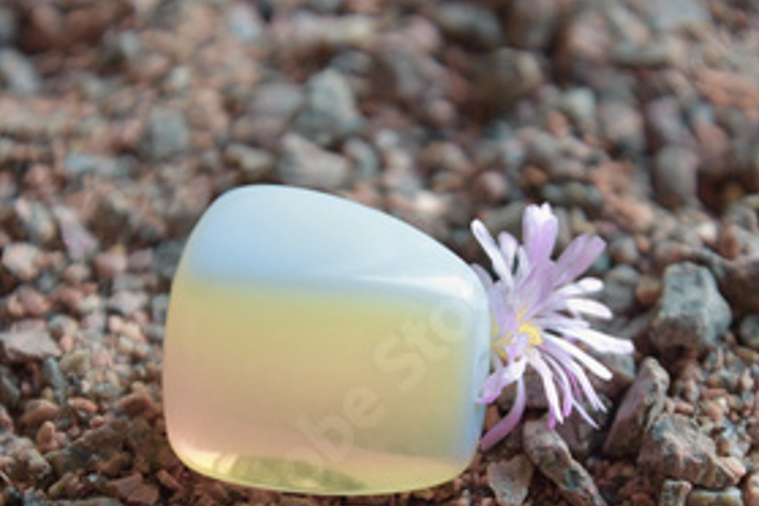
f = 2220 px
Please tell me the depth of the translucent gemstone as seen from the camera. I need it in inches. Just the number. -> 5.7
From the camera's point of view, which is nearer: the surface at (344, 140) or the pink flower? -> pink flower
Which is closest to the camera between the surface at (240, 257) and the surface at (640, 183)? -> surface at (240, 257)
